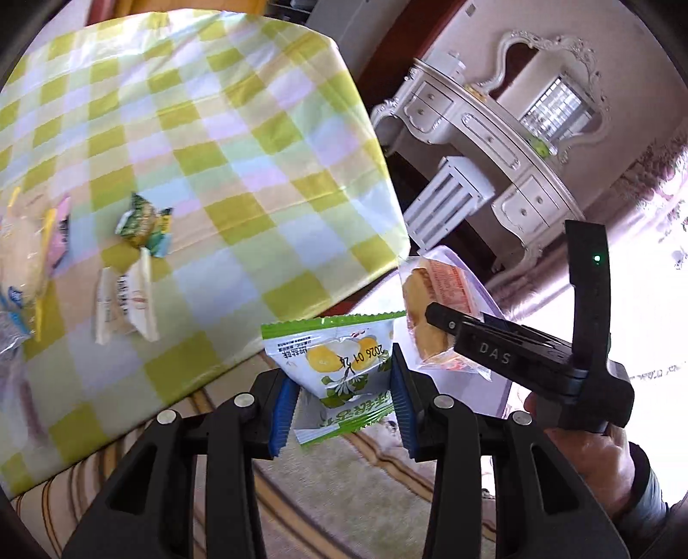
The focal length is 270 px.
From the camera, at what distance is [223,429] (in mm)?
60

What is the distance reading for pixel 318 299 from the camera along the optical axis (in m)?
0.239

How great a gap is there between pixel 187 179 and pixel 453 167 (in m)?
1.101

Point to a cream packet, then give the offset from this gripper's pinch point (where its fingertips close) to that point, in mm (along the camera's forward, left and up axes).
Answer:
(125, 301), offset (-2, 143, 25)

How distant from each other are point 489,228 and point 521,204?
0.604m

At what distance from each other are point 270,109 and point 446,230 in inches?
42.66

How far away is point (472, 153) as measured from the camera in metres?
1.305

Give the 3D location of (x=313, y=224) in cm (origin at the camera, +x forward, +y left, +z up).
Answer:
(28.1, 3.5, 6.6)

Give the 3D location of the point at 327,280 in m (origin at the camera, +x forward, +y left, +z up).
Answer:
(0.253, 0.017, 0.005)

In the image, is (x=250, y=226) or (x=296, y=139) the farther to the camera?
(x=296, y=139)

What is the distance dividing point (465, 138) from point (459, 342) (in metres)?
1.625

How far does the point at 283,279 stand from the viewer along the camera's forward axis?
232mm

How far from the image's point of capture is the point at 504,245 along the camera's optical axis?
159.4cm

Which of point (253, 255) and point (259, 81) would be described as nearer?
point (253, 255)

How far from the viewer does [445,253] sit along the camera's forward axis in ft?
1.406

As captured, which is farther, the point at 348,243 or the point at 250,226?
the point at 348,243

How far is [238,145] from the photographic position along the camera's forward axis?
11.40 inches

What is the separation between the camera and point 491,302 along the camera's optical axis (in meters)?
0.420
